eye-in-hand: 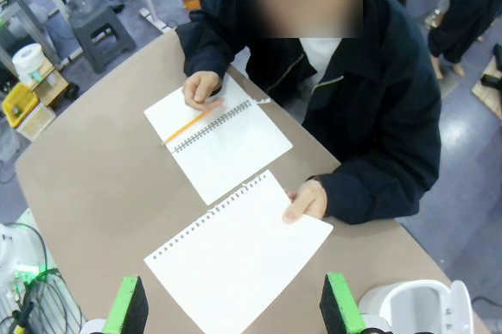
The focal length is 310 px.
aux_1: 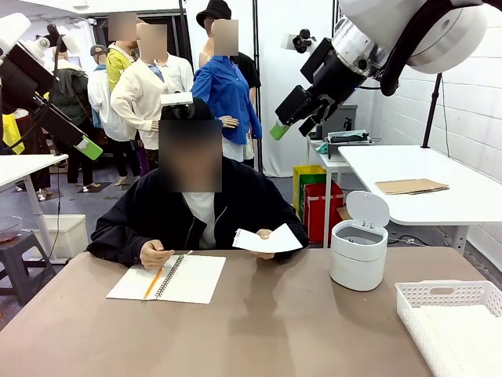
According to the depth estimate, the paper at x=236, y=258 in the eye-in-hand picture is 0.577 m from the camera.
